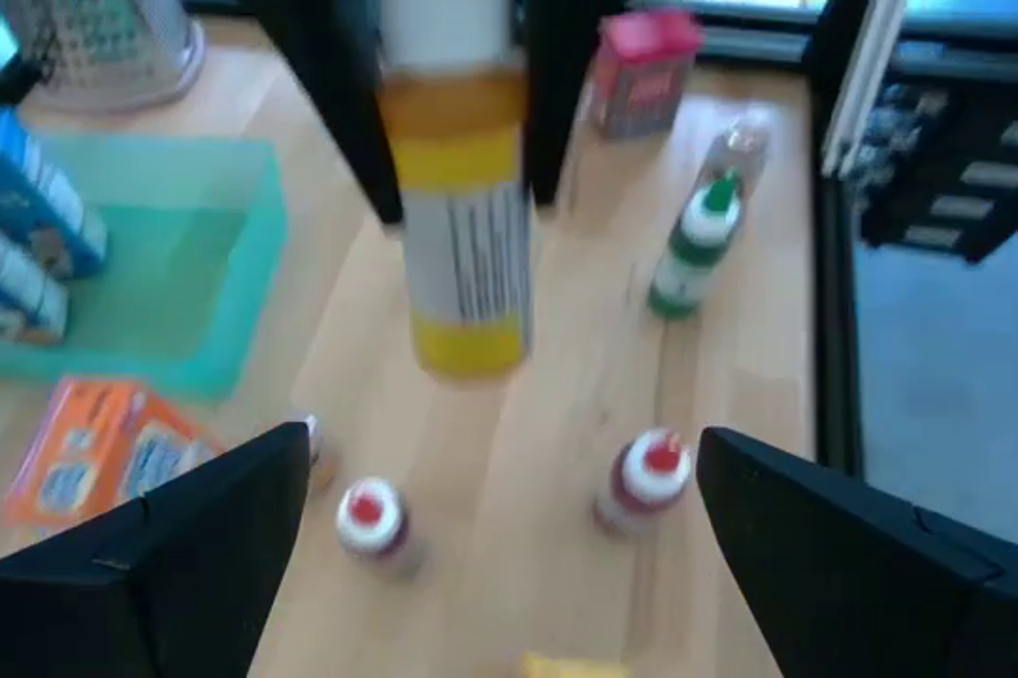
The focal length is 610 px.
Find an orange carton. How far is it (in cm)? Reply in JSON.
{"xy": [119, 443], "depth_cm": 27.9}
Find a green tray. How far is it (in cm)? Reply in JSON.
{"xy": [185, 196], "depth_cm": 49.5}
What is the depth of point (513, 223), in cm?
13.7
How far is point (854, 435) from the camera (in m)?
0.368
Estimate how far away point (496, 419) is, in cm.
39.4
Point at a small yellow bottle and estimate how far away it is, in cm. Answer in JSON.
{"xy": [453, 87], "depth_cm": 11.6}
